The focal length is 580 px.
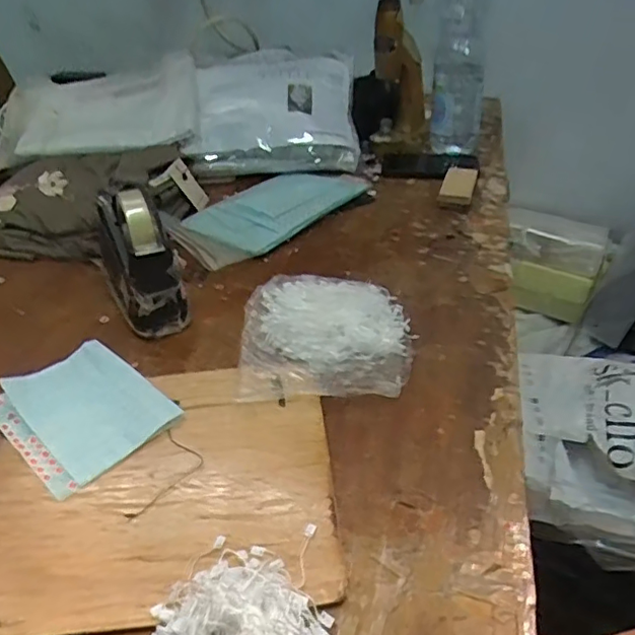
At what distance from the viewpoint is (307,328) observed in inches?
23.63

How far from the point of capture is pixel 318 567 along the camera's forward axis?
1.337 ft

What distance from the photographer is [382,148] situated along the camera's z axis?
1029 millimetres

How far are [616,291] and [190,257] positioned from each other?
2.892ft

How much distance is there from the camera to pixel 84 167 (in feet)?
2.899

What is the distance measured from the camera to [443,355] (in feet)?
1.949

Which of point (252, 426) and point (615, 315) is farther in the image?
point (615, 315)

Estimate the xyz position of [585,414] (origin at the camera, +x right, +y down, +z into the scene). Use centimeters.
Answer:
(39.4, 14.2, 85.1)

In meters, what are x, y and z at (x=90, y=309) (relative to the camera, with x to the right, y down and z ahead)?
(-0.269, -0.009, 0.687)

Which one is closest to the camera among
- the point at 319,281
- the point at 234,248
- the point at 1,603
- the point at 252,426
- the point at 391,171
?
the point at 1,603

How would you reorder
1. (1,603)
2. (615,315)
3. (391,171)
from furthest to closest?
(615,315), (391,171), (1,603)

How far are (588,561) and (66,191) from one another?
0.884 meters

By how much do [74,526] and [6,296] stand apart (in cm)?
38.2

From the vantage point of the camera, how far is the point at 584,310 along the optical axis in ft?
3.919

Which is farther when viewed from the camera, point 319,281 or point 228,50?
point 228,50

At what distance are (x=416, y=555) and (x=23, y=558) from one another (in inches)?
11.27

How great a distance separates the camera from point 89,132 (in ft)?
3.205

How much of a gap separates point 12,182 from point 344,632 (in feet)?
2.665

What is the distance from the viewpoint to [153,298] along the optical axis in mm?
615

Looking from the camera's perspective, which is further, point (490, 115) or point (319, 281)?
point (490, 115)

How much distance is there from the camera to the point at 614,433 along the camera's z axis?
0.819 m

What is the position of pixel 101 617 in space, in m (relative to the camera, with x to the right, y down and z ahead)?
(-0.144, 0.200, 0.386)

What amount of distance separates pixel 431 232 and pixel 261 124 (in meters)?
0.360
